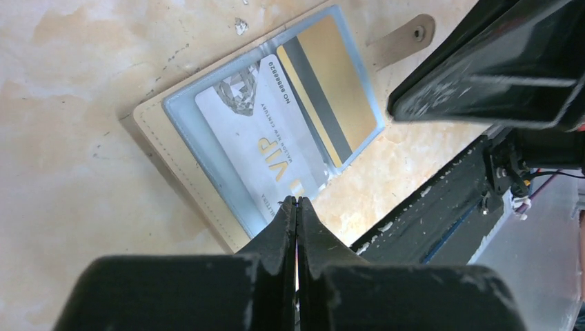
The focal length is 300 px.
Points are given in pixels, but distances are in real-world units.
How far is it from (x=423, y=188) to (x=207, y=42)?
0.229m

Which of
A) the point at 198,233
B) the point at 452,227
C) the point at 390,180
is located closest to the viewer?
the point at 198,233

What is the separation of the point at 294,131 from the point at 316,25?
7.0cm

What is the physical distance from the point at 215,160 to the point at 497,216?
0.374 meters

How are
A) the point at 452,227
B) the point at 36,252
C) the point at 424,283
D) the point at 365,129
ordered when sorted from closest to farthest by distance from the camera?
the point at 424,283 → the point at 36,252 → the point at 365,129 → the point at 452,227

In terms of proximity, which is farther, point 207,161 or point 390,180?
point 390,180

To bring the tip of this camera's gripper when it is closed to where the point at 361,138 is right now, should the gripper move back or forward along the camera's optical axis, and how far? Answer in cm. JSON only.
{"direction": "forward", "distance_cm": 6.8}

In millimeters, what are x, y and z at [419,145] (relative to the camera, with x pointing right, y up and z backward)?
(111, 19, -272)

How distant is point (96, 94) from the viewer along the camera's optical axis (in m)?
0.125

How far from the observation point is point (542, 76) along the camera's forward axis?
136mm

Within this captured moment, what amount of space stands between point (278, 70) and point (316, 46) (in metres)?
0.035

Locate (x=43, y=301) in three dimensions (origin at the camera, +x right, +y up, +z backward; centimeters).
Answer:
(-10.2, -5.4, -11.8)

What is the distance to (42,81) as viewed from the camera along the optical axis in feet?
0.376

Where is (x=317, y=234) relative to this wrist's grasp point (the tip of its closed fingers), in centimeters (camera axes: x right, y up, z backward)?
(0.7, -0.3, 5.3)

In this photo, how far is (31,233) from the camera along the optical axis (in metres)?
0.115

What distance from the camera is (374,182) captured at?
239mm

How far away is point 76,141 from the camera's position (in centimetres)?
12.2

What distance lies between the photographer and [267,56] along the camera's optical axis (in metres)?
0.167

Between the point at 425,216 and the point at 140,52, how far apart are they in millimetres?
262

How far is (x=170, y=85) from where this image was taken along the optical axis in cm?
14.2

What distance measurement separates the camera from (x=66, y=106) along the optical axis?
0.119m

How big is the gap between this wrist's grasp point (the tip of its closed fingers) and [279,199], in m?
0.028

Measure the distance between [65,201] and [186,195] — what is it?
4.9 centimetres

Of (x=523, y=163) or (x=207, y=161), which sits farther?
(x=523, y=163)

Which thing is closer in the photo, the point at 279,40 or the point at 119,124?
the point at 119,124

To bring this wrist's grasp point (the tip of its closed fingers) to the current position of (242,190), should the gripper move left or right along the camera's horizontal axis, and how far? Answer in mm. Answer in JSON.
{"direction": "left", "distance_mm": 30}

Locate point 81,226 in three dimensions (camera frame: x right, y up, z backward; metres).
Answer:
(-0.091, -0.026, -0.124)
